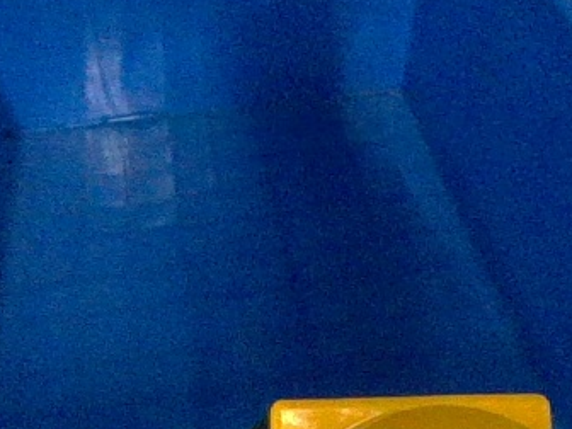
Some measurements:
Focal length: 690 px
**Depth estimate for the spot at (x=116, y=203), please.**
479 mm.

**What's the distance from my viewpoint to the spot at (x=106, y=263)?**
442 mm.

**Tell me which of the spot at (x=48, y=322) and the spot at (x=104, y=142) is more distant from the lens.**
The spot at (x=104, y=142).

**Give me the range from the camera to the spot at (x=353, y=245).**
444 mm.

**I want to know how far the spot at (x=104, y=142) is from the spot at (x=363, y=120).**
194 mm.

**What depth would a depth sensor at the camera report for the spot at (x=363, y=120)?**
532 mm.

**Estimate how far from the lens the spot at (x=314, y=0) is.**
500 mm.

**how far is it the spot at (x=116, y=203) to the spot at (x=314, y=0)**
197 mm.

